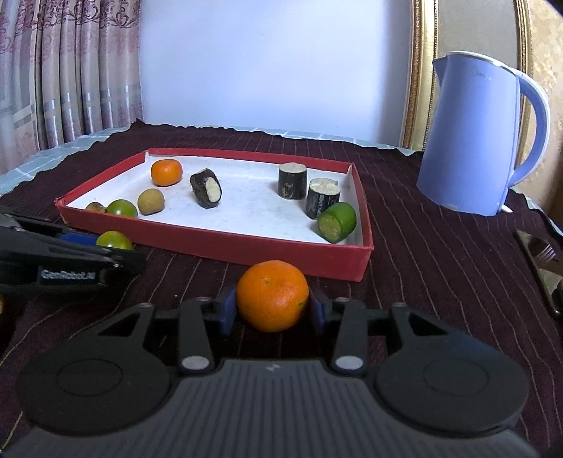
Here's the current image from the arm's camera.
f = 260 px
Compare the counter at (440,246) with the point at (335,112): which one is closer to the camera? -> counter at (440,246)
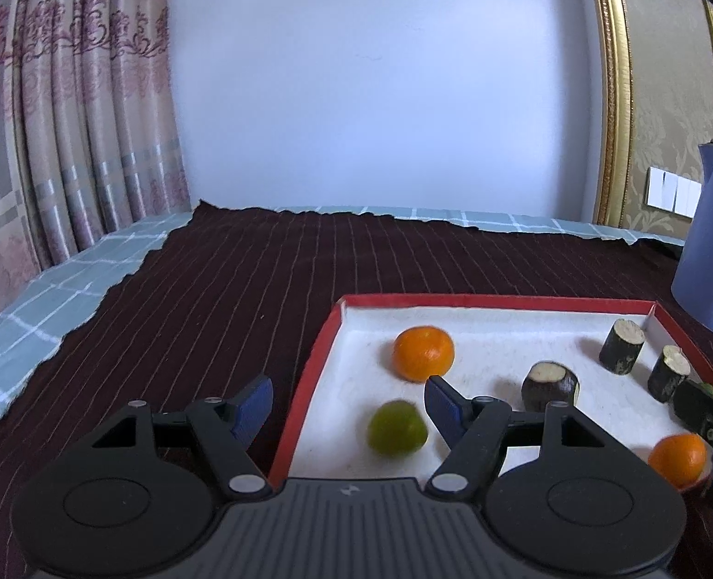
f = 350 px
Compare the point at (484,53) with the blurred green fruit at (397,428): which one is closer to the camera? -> blurred green fruit at (397,428)
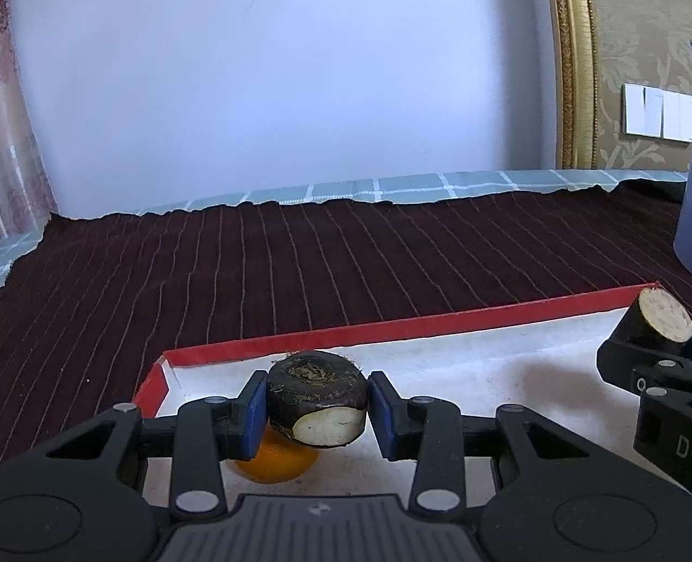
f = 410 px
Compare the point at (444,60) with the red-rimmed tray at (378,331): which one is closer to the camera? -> red-rimmed tray at (378,331)
